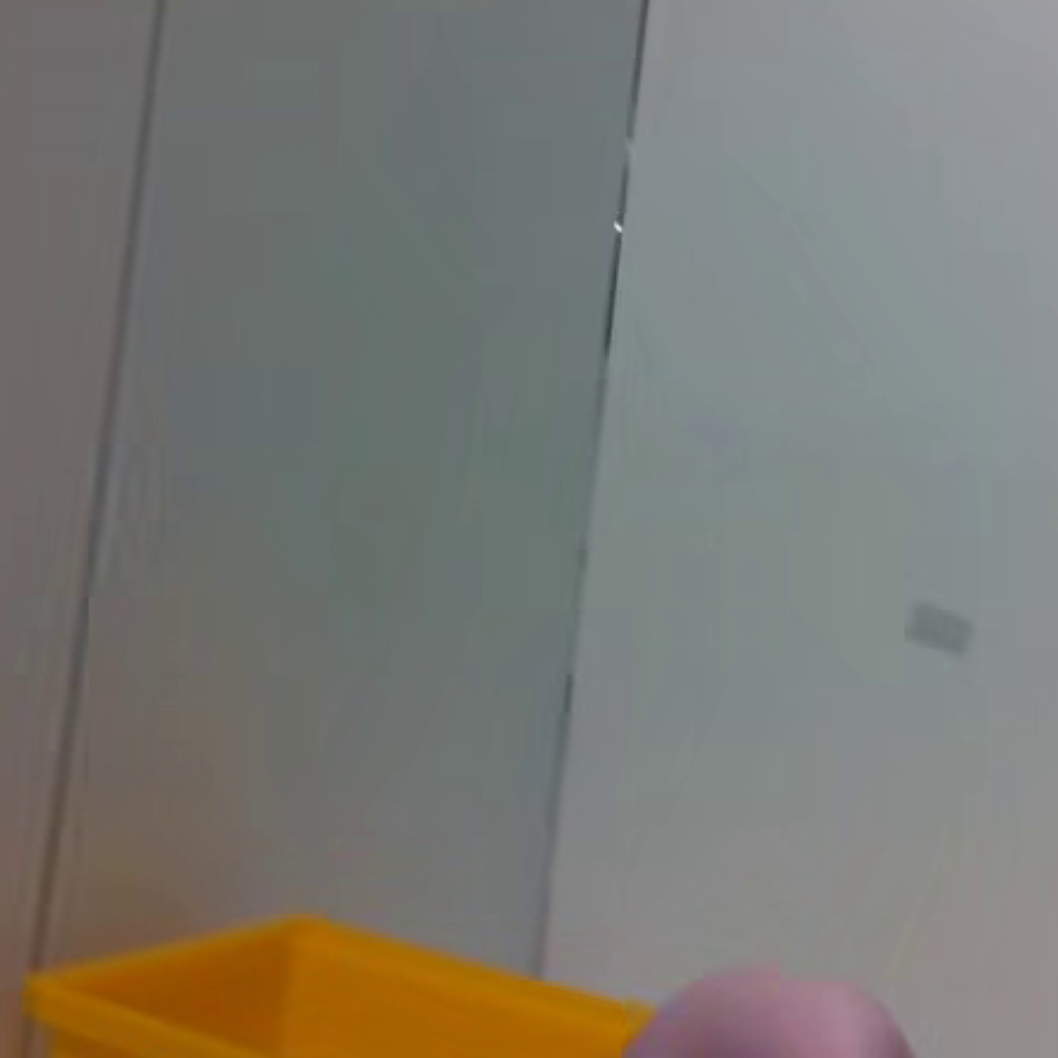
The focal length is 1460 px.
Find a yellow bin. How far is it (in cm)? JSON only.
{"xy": [298, 987], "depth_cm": 55.5}
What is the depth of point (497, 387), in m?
0.739
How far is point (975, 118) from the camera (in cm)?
78.1
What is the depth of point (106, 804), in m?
0.509
